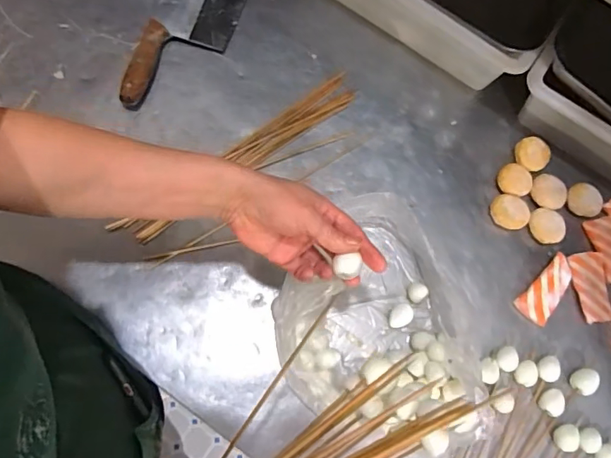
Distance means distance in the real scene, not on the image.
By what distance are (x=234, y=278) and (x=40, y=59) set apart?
361mm

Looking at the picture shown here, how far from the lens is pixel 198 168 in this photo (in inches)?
16.18

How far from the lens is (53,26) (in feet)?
1.998

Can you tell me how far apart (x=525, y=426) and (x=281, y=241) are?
1.109ft

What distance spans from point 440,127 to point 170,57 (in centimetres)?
35.8

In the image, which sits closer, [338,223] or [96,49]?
[338,223]

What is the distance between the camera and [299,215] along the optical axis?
411mm

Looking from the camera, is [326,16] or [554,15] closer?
[554,15]

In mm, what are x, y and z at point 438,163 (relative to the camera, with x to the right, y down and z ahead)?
(169, -84, 617)

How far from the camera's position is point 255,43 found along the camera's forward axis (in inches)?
25.04

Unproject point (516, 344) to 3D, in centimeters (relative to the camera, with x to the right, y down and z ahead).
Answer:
(23.8, 13.1, 54.4)

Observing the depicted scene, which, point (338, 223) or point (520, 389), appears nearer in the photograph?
point (338, 223)

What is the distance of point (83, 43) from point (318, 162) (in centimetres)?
32.9

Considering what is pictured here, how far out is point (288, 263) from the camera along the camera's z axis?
44.7cm

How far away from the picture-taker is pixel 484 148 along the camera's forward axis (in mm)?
623

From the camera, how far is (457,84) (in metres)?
0.641

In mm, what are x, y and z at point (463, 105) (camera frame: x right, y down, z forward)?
(208, -163, 637)

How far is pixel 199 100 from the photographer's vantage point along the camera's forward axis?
0.621 meters

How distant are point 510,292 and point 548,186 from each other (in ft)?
0.473

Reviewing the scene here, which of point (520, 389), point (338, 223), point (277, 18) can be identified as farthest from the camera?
point (277, 18)

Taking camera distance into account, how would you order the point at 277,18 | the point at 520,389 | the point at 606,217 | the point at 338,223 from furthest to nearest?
1. the point at 277,18
2. the point at 606,217
3. the point at 520,389
4. the point at 338,223

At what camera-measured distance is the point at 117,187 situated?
1.308 feet

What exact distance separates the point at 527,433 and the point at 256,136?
18.22 inches
